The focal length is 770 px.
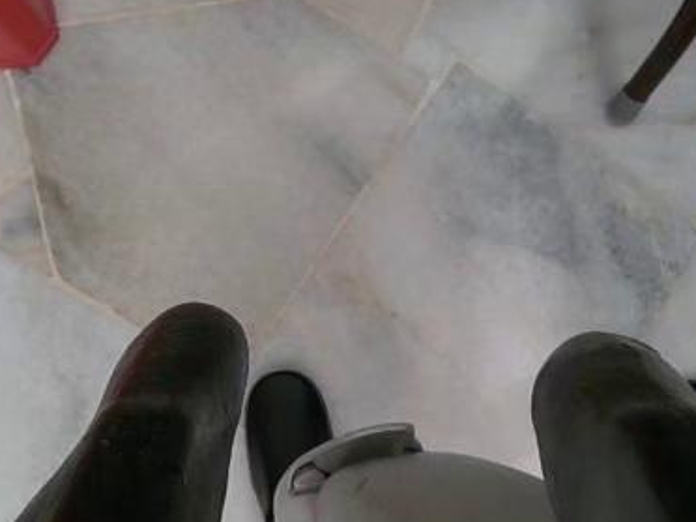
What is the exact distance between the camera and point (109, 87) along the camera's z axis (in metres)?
0.650

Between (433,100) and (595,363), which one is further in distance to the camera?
(433,100)

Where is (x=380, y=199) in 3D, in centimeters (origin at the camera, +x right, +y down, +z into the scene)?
(2.8, -5.0, 65.7)

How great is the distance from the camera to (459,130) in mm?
669

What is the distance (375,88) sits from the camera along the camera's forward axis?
668 mm

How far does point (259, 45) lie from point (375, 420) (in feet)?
1.085

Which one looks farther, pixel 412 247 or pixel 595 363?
pixel 412 247

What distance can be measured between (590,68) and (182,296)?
1.319 ft

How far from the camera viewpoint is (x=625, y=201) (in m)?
0.672

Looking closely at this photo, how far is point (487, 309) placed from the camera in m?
0.653

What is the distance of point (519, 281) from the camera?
658 mm

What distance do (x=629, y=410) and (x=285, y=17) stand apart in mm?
634

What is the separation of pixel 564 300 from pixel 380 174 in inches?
7.49

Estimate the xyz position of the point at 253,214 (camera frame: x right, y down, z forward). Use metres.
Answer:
(-0.079, -0.038, 0.647)

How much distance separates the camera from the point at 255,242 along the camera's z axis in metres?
0.645

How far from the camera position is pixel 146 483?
63 millimetres

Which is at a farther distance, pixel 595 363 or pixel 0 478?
pixel 0 478

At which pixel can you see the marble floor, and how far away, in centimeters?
(221, 167), 65.0 centimeters
